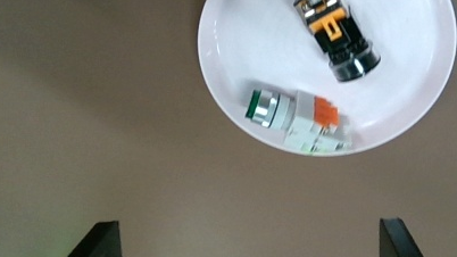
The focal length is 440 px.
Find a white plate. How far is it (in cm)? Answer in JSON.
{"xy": [255, 42], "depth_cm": 33.1}
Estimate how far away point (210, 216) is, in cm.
42.5
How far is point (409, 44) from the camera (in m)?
0.324
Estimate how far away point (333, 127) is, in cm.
33.2
